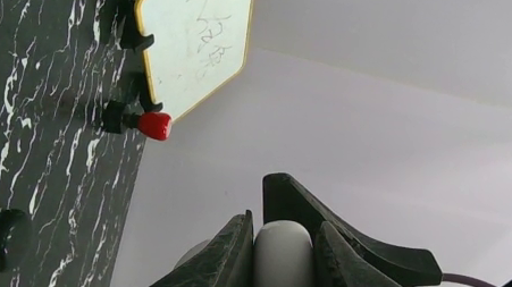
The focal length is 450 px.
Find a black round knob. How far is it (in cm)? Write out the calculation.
Position in the image: (7, 231)
Endpoints: (6, 210), (6, 270)
Apparent size = 270 − 210 = 60 px
Actual size ≈ 4.6 cm
Distance from the camera = focal length × actual size / apparent size = 450 × 4.6 / 60 = 34.5 cm
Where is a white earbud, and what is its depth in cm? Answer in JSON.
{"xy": [285, 283], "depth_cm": 13.0}
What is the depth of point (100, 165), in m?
0.560
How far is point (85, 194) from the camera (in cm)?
52.9
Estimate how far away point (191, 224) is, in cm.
79.4
